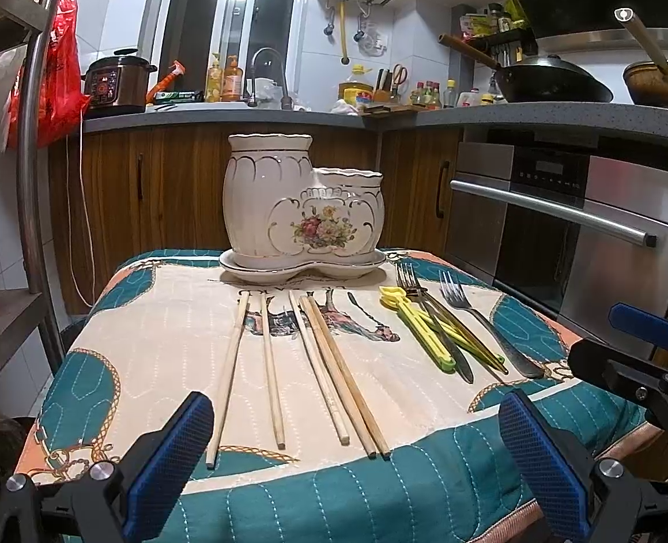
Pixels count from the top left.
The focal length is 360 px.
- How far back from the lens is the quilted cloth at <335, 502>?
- About 0.126 m
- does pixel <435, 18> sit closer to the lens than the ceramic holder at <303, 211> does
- No
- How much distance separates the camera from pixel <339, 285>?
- About 0.384 m
